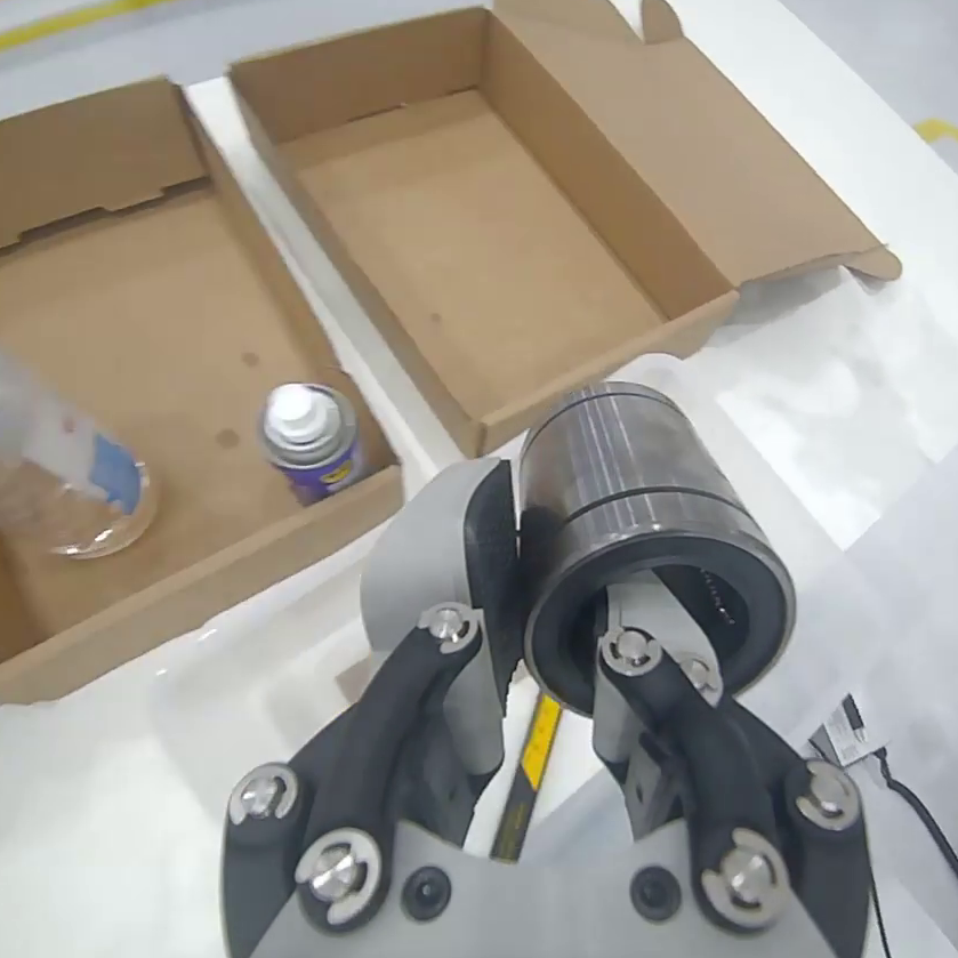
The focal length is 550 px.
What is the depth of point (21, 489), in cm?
21.4
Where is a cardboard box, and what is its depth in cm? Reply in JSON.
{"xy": [544, 195], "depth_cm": 44.8}
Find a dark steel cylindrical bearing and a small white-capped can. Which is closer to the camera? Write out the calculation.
Dark steel cylindrical bearing: at (625, 493), depth ≈ 11.2 cm
Small white-capped can: at (310, 426), depth ≈ 23.7 cm
Comparison: 11.2 < 23.7
Closer: dark steel cylindrical bearing
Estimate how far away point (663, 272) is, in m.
0.411
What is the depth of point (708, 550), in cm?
10.5
